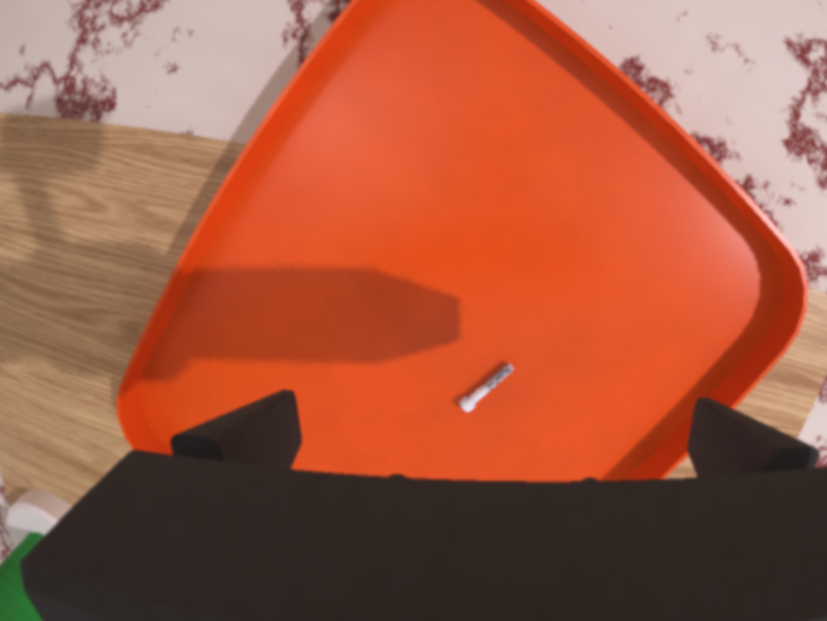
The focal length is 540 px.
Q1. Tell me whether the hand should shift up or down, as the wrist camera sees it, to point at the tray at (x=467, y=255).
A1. Up.

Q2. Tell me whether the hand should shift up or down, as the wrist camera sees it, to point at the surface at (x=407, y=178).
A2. Up.

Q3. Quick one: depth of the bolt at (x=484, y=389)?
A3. Approx. 23.0 centimetres.

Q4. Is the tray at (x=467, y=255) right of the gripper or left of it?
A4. Left.

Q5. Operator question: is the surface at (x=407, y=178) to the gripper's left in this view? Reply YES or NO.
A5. YES.

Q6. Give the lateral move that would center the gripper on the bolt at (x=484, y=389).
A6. Left by 0.5 centimetres.

